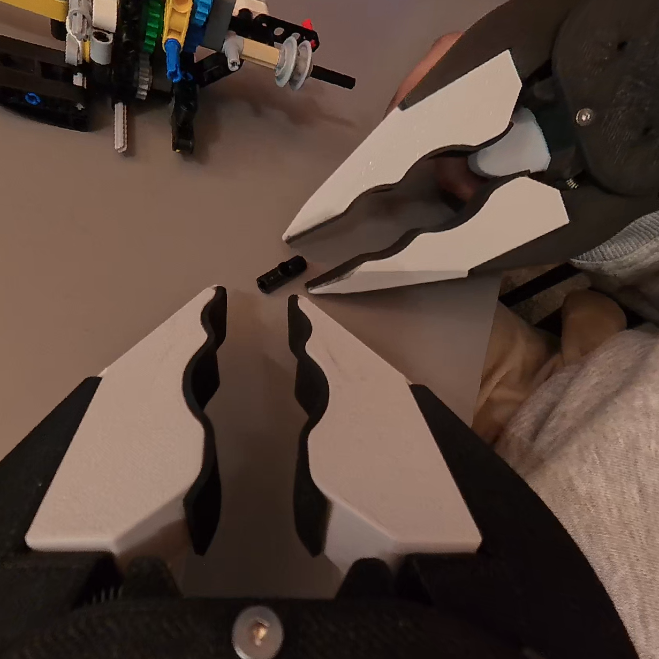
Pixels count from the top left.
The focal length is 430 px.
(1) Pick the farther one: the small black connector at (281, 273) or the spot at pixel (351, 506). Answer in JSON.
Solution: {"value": "small black connector at (281, 273)"}
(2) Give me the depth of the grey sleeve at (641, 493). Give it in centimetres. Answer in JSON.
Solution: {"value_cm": 15.6}
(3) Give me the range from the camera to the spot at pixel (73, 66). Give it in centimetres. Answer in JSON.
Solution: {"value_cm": 15.6}
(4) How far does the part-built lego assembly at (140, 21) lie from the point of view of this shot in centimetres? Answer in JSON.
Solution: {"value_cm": 15.1}
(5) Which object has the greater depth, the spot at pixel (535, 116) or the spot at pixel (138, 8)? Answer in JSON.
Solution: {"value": "spot at pixel (535, 116)"}
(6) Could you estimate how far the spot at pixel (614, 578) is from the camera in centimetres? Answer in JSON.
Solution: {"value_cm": 14.6}
